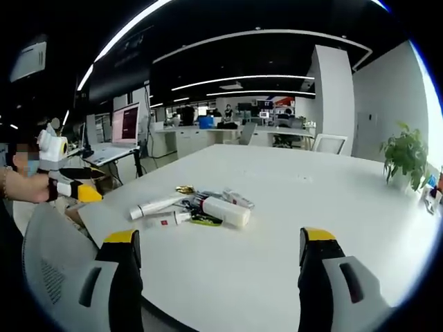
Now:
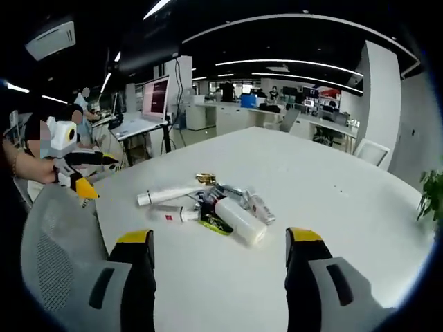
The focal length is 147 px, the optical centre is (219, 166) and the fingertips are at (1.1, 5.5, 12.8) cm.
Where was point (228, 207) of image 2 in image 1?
[214, 203]
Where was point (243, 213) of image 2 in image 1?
[228, 205]
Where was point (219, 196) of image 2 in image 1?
[203, 197]
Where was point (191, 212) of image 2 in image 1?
[183, 214]
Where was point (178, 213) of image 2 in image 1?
[173, 216]
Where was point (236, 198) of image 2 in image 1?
[217, 199]
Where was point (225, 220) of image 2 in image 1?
[213, 215]
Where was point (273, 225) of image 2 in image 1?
[254, 210]
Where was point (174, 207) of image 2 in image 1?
[168, 213]
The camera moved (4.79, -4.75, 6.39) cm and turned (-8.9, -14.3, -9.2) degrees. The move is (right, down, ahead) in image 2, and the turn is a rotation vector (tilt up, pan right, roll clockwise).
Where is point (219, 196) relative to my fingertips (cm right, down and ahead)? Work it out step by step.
Same point in image 1: (203, 197)
Lens distortion: small
With the camera's turn undone = (203, 197) rotated by (8.9, 14.3, 9.2) degrees = (237, 174)
Parallax in y = 174 − 196 = -22 px
Pixels from centre = 174 − 166 = 8 px
Depth = (focal length × move down − pixels from centre × move ahead) ÷ parallax = (147 × (-4.75) − 8 × 6.39) ÷ (-22) = (-698.25 − 51.12) ÷ (-22) = -749.37 ÷ (-22) = 34.1 cm
Right of the camera = (x − centre x) × depth ÷ focal length = (219 − 219) × 34.1 ÷ 147 = 0.0 cm
Down from the camera = (y − centre y) × depth ÷ focal length = (196 − 166) × 34.1 ÷ 147 = 7.0 cm
Offset = (right, down, depth) − fingertips = (0.0, 7.0, 34.1) − (1.1, 5.5, 12.8) = (-1.1, 1.5, 21.3) cm
Between the fingers? no
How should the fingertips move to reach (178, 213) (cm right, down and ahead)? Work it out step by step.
Same point in image 1: (173, 216)
Lens distortion: too large to triangulate
Depth ≈ 29.6 cm
Right of the camera ≈ -8.8 cm
Down from the camera ≈ 10.1 cm
Offset = (right, down, depth) − fingertips = (-8.8, 10.1, 29.6) − (1.1, 5.5, 12.8) = (-9.9, 4.6, 16.8) cm
Between the fingers? no
